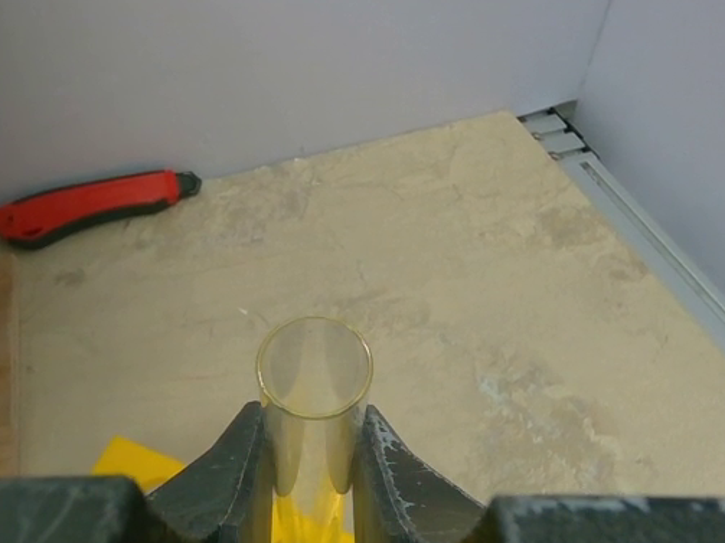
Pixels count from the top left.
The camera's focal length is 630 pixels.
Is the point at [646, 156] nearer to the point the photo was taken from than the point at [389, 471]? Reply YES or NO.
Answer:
NO
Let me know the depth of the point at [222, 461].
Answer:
Estimated at 9.9 centimetres.
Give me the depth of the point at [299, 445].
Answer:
It's roughly 11.6 centimetres from the lens.
